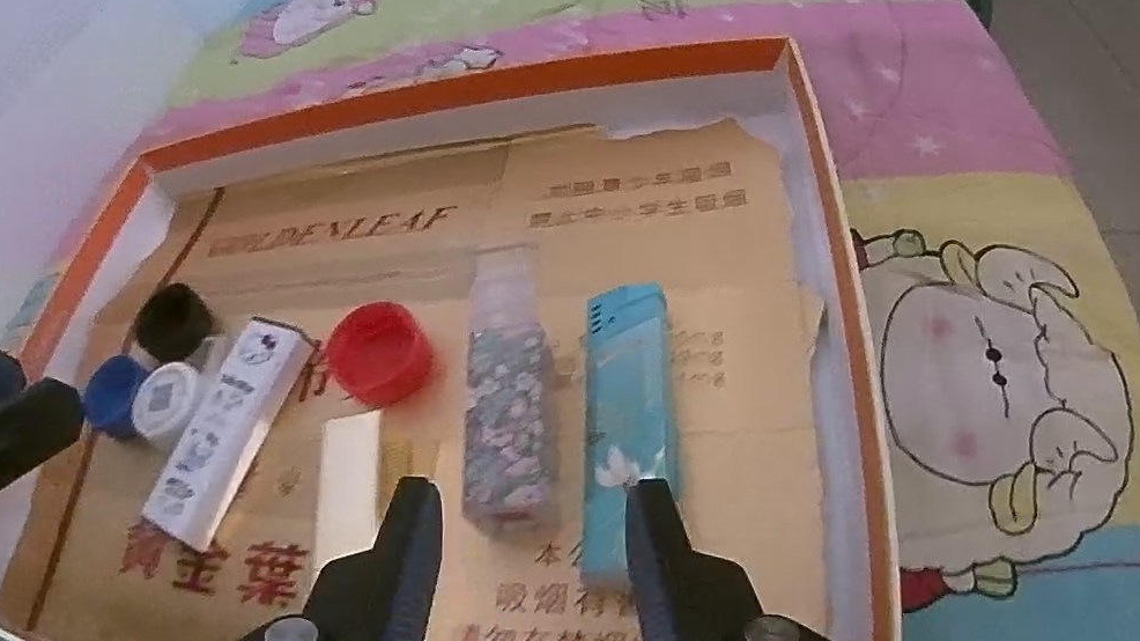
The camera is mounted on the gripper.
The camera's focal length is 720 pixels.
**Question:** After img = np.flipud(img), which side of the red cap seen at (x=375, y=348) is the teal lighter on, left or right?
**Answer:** right

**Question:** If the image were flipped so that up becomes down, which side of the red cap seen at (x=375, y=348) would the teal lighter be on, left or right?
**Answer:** right

